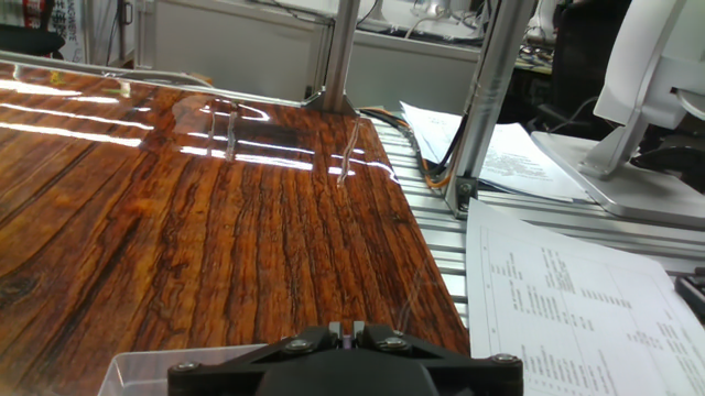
Order pixel (366, 98) and the metal post located at (335, 55) by distance to the camera: which is closest?
The metal post located at (335, 55)
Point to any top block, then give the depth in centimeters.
No top block visible
